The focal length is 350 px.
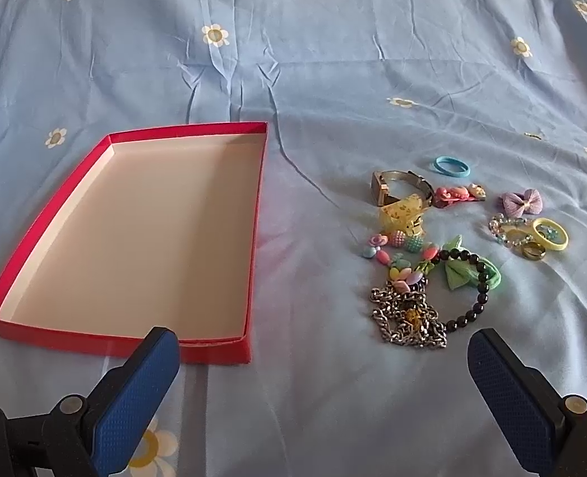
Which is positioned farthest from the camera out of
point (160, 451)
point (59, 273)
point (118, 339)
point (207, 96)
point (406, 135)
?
point (207, 96)

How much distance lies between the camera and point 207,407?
0.173 m

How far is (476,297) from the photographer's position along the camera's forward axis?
0.212 m

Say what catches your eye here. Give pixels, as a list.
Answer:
- silver chain [406,320]
- black bead bracelet [475,308]
- empty red box [59,328]

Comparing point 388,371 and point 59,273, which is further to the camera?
point 59,273

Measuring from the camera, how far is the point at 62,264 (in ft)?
0.836

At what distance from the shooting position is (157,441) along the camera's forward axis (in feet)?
0.515

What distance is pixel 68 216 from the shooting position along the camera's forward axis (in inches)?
11.93

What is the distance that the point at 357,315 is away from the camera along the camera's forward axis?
21.7 centimetres

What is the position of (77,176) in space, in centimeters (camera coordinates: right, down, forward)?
(-23.7, -6.6, 32.0)

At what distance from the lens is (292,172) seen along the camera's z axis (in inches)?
14.59

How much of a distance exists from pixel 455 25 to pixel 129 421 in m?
0.724

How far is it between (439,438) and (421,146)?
12.75 inches

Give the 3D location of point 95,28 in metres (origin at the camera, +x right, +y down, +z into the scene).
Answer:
(-0.365, -0.368, 0.459)

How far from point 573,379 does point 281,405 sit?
173mm

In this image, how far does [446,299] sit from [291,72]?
45.4cm

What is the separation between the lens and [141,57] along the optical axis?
48.7 cm

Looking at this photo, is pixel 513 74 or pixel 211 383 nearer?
pixel 211 383
